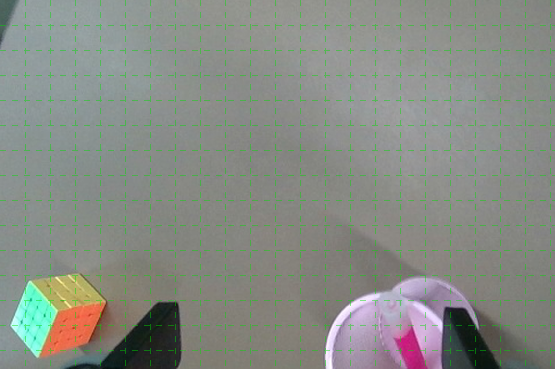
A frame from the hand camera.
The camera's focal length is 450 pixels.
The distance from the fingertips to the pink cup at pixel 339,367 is 0.151 metres.
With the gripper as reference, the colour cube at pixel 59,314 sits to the left.
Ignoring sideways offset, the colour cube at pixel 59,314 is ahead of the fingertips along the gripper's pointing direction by 0.291 metres.
